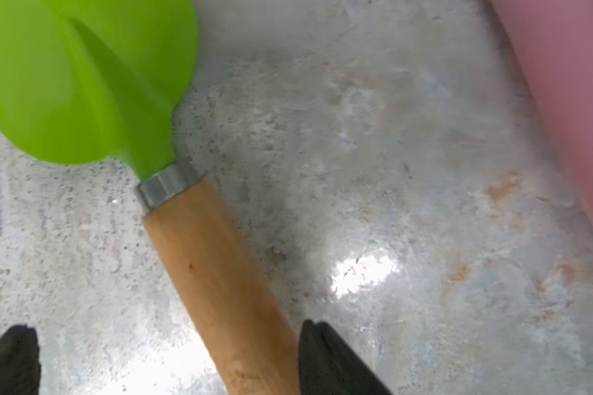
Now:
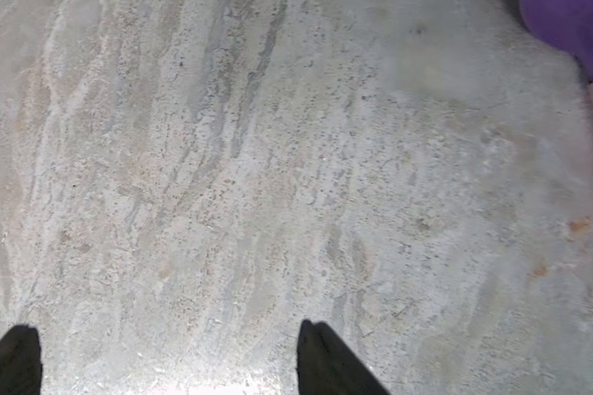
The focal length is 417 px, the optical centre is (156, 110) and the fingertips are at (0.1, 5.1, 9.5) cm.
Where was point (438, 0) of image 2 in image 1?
out of view
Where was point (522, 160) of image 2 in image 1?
[396, 113]
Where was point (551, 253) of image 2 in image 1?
[469, 242]
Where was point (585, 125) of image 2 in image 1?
[482, 26]
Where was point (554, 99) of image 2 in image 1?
out of view
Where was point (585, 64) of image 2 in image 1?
out of view
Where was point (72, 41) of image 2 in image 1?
out of view
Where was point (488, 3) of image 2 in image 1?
out of view
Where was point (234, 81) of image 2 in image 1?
out of view
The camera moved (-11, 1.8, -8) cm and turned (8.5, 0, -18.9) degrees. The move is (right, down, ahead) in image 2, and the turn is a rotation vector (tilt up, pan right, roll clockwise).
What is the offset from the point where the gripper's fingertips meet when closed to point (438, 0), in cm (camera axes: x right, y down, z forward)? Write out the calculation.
Match in image 1: out of view, so can't triangulate
Depth by eye: about 20.6 cm
Right of the camera: about 13.9 cm
Down from the camera: about -5.1 cm
Offset = (right, down, depth) - fingertips = (13.9, -5.1, 20.6) - (0.1, 5.1, 9.5) = (13.8, -10.2, 11.1) cm
Between the fingers? no
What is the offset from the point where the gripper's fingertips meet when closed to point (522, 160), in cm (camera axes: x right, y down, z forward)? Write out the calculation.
Match in image 1: (396, 113)
Lens distortion: small
Corrected for the turn = (396, 113) rotated by (-8.5, 0, 18.9) degrees = (378, 255)
Shift in x = 378 - 522 = -144 px
Pixels from centre = 378 - 156 = 222 px
Depth = (focal length * move right - pixels from centre * move ahead) / shift = (417 * (-11) - 222 * (-8)) / (-144) = (-4587 - (-1776)) / (-144) = -2811 / (-144) = 19.5 cm
Right of the camera = (x - centre x) * depth / focal length = (522 - 156) * 19.5 / 417 = 17.1 cm
Down from the camera = (y - centre y) * depth / focal length = (160 - 110) * 19.5 / 417 = 2.3 cm
Offset = (right, down, depth) - fingertips = (17.1, 2.3, 19.5) - (0.1, 5.1, 9.5) = (17.0, -2.8, 10.0) cm
Between the fingers? no
